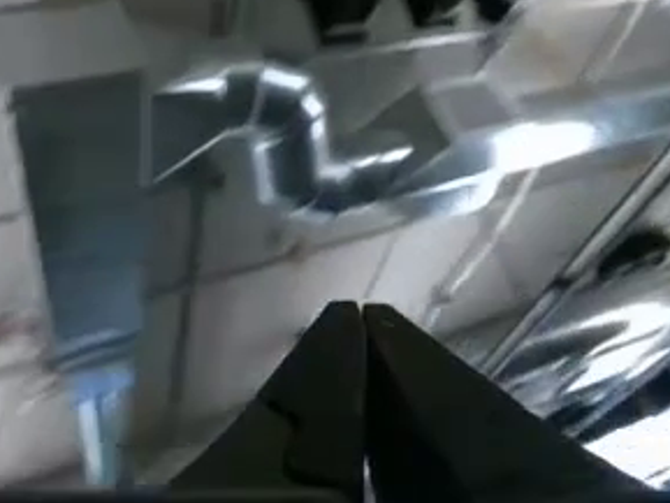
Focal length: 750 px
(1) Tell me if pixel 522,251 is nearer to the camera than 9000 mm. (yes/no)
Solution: Yes
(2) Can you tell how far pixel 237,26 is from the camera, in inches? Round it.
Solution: 82 in
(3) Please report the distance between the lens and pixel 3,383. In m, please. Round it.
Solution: 3.17 m
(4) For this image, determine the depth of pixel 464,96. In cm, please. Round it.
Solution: 270 cm
